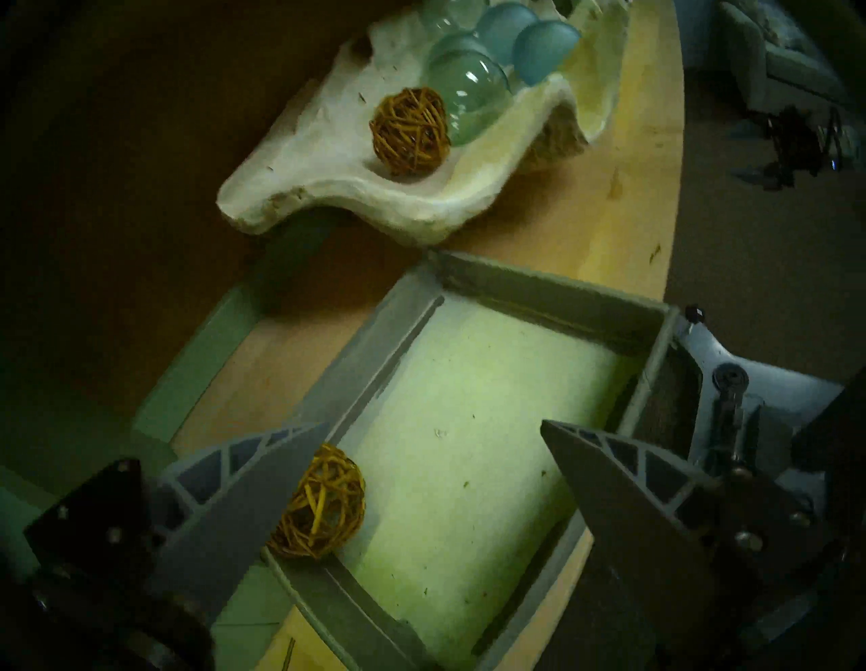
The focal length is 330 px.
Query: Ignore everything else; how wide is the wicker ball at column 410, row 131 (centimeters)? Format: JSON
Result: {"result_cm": 6.9}
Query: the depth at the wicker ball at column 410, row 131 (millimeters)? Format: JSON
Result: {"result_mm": 277}
